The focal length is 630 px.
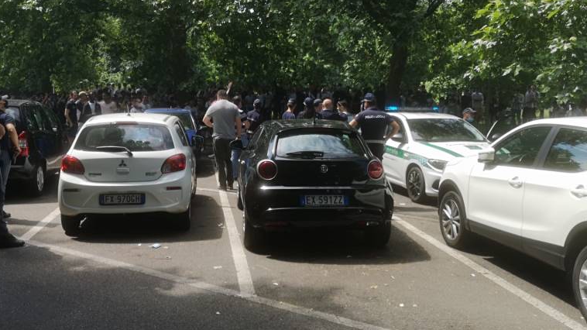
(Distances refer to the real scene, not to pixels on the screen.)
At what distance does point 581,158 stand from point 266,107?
2004 centimetres

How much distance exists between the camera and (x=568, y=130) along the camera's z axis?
5697 millimetres

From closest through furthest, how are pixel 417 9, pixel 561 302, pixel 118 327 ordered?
1. pixel 118 327
2. pixel 561 302
3. pixel 417 9

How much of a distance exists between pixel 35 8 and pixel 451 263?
17975 mm

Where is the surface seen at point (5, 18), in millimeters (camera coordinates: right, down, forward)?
(-9722, -4934, 21029)

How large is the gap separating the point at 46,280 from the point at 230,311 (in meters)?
2.01

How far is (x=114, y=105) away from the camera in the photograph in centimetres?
1889

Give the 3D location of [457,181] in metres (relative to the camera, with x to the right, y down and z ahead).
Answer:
(1.91, 0.19, 7.31)

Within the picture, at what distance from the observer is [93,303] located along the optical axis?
5.26m

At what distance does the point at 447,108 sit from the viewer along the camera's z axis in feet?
98.8

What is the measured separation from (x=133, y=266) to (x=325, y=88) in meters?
23.2

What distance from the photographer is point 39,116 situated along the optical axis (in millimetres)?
11578

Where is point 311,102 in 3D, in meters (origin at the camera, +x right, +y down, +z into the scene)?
(0.37, -1.27, 12.68)

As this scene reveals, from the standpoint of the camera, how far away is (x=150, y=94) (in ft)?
79.7

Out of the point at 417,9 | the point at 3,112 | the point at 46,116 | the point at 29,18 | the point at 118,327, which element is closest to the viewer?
the point at 118,327

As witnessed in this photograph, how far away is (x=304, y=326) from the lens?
188 inches

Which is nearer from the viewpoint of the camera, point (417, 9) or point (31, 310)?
point (31, 310)

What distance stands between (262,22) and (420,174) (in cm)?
957

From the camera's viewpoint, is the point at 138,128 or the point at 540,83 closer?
the point at 138,128

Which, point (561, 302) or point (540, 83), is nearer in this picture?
point (561, 302)

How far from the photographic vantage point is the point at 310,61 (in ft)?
68.5

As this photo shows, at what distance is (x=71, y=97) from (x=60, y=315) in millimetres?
17182

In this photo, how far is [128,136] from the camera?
8158 millimetres
